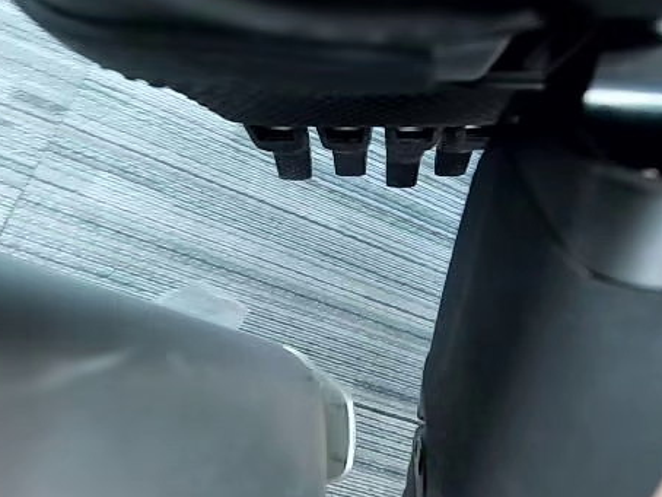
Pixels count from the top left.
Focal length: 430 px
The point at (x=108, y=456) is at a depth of 0.068m.
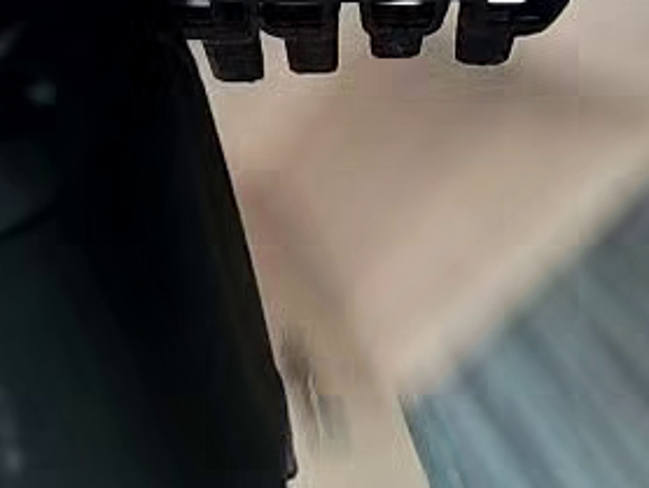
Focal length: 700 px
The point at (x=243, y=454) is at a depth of 0.070m.
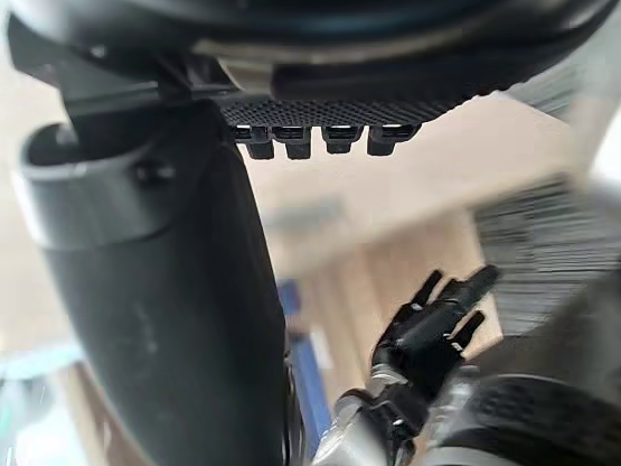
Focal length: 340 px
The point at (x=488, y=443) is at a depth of 0.115m.
